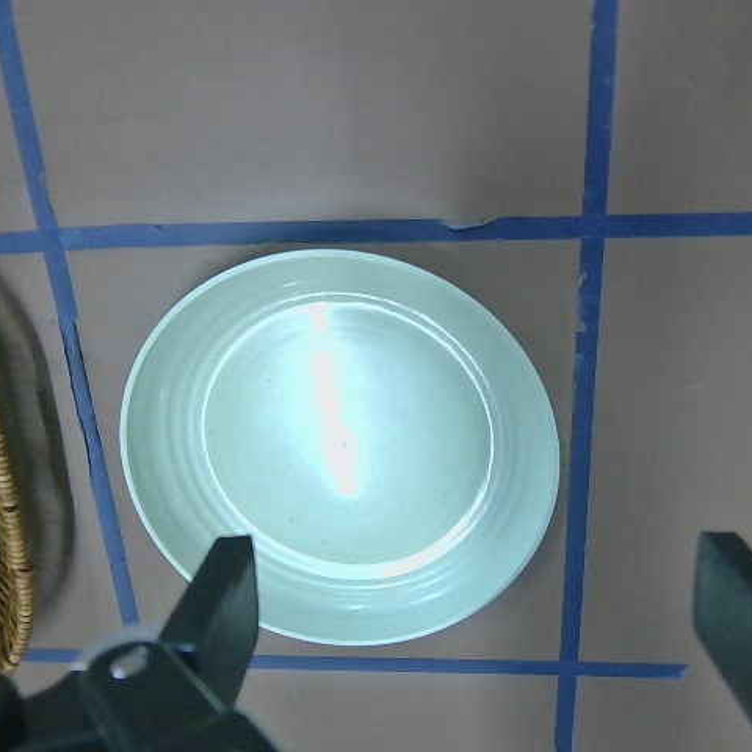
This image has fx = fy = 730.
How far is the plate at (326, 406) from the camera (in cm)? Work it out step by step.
True size ≈ 19.6 cm
Edges: (157, 326), (525, 562)
Apparent size = √((525 − 157)² + (562 − 326)²) = 437 px
Distance = focal length × true size ÷ apparent size = 730 × 19.6 ÷ 437 = 32.7 cm
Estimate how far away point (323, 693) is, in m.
0.409
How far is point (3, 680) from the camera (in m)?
0.097
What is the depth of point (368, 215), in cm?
31.1
